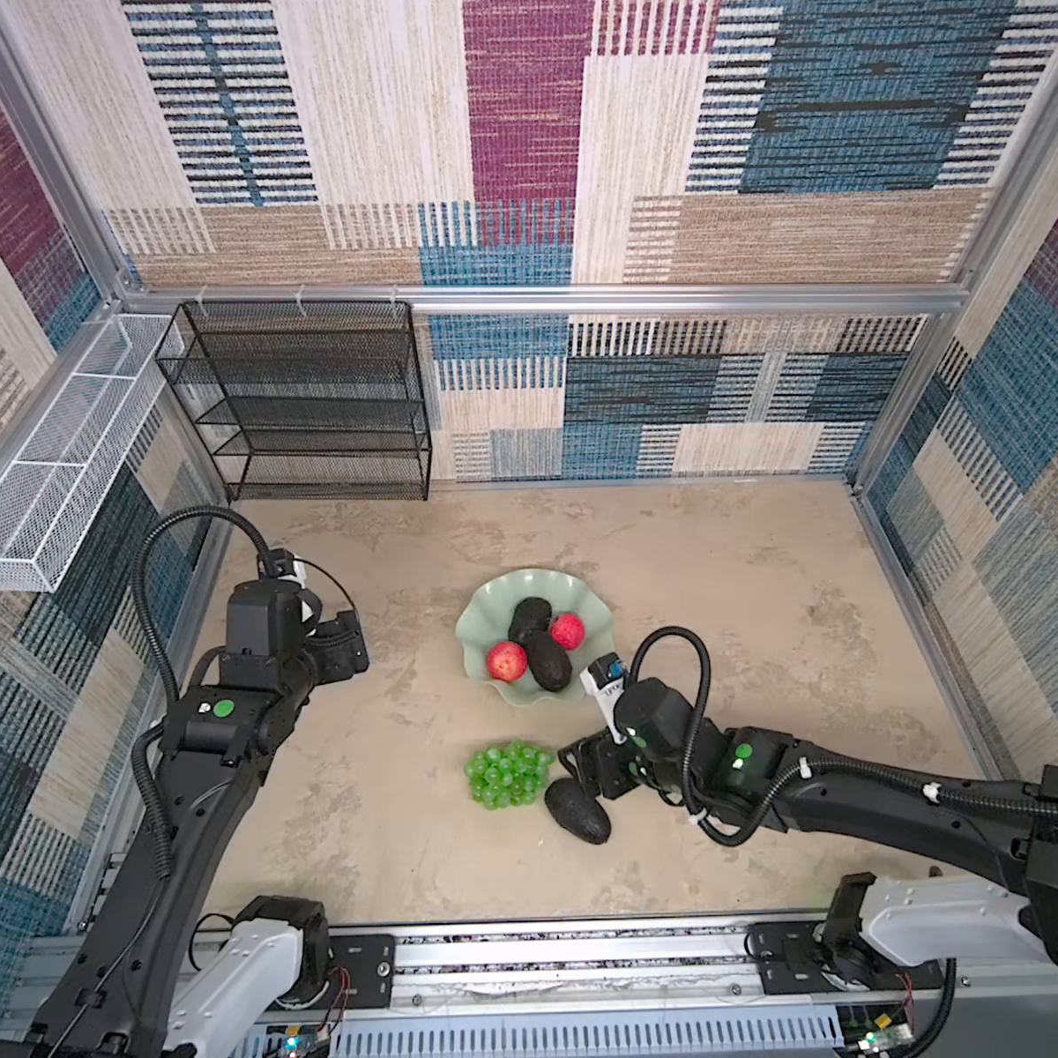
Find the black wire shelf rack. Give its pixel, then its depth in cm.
(323, 398), 112.3 cm
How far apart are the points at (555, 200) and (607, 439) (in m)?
0.438
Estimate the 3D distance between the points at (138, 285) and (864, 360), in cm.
110.7
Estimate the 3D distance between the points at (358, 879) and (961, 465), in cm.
102.3
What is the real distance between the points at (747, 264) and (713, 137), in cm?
19.1
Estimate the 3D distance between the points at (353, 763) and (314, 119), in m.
0.808
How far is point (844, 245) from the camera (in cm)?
93.3
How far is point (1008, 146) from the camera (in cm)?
83.7
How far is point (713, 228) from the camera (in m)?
0.911
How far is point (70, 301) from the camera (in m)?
0.871
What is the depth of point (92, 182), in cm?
84.7
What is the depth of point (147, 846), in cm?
44.7
